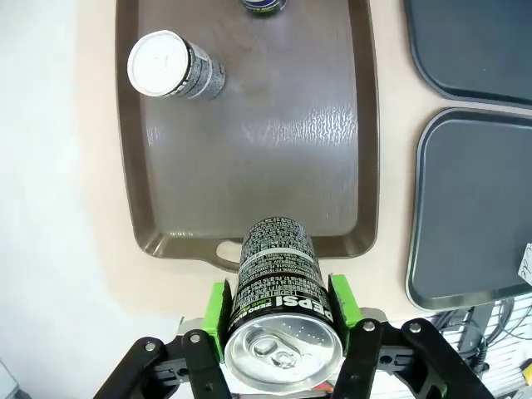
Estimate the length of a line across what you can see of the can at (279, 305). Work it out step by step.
Actual span ≈ 4.3 cm
Endpoints: (229, 320), (326, 292)
Apparent span = sqrt((326 - 229)^2 + (320 - 292)^2) = 101 px
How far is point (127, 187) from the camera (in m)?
0.33
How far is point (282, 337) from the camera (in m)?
0.11
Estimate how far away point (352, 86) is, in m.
0.30
